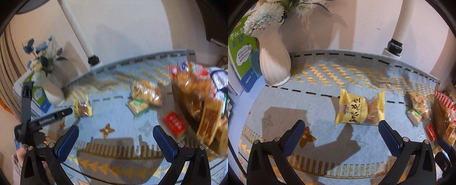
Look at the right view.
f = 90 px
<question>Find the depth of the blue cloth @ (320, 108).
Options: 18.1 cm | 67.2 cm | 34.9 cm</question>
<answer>18.1 cm</answer>
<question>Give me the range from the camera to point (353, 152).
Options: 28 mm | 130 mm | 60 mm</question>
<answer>130 mm</answer>
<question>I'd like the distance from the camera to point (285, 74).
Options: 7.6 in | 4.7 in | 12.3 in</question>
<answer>7.6 in</answer>
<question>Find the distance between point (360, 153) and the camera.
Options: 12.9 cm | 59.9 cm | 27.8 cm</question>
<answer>12.9 cm</answer>
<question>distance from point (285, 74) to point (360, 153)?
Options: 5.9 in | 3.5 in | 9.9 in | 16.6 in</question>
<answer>9.9 in</answer>
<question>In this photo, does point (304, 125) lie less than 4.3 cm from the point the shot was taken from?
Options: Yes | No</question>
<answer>No</answer>
